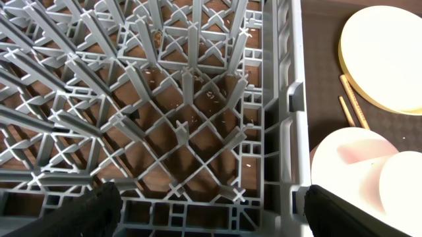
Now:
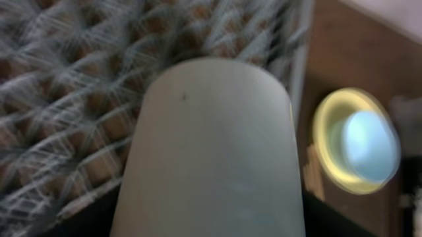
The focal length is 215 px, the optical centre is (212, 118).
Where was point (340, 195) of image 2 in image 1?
[395, 124]
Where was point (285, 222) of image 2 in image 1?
moved
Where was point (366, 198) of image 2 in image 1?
out of view
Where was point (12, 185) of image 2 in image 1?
[46, 158]
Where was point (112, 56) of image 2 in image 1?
[111, 31]
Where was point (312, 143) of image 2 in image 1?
[343, 73]
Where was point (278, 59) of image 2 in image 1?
out of view
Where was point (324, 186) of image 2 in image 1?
[371, 117]
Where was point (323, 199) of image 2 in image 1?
[373, 131]
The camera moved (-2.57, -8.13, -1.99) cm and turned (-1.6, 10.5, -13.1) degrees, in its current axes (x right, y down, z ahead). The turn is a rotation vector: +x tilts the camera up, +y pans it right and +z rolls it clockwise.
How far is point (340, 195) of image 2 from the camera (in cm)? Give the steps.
In image 1: (395, 124)
Lens distortion: small
With the camera's turn undone = (395, 124) rotated by (1.6, -10.5, 13.1) degrees = (331, 150)
Shift in y = 150 - 195 = -45 px
Pixels from centre = 150 - 118 = 32 px
Depth = (focal length * move down - pixels from centre * move ahead) / shift = (215 * (-8.13) - 32 * (-1.99)) / (-45) = (-1747.95 - (-63.68)) / (-45) = -1684.27 / (-45) = 37.4 cm
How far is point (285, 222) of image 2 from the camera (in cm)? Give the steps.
In image 1: it moved, so can't triangulate
Depth by eye: about 6.4 cm
